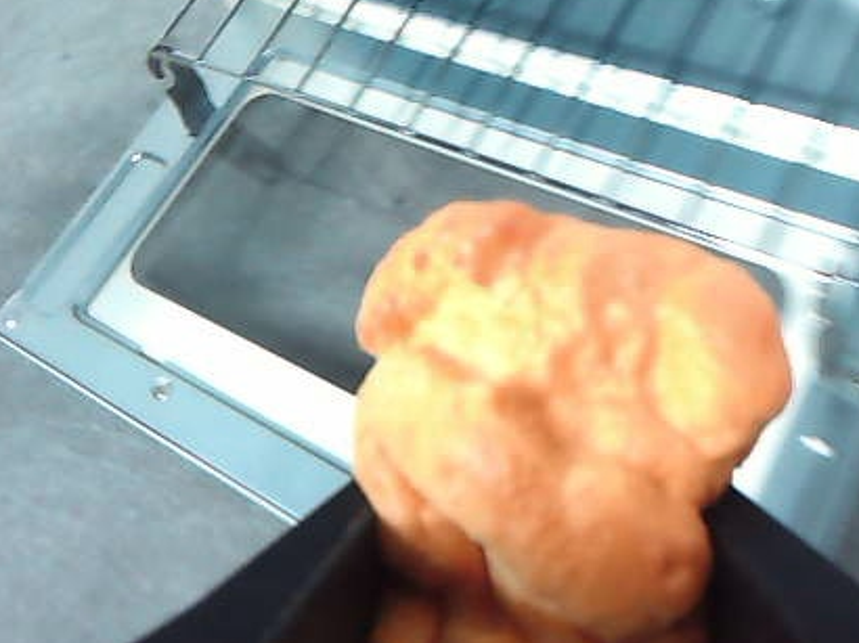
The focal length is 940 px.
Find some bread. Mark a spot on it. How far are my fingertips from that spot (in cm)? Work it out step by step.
Where the fingertips would meet: pixel (539, 493), depth ≈ 12.3 cm
Bread: pixel (573, 384), depth ≈ 9.6 cm
Forward = object depth - fingertip depth = 9.6 - 12.3 = -2.7 cm
Right of the fingertips ≈ 0.3 cm
Down from the fingertips ≈ -1.8 cm
Straight-line distance = sqrt(forward^2 + right^2 + down^2) = sqrt((-2.7)^2 + 0.3^2 + (-1.8)^2) = 3.3 cm
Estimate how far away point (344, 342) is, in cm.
34.3
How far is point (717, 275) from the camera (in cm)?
10.2
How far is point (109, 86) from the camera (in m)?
0.442
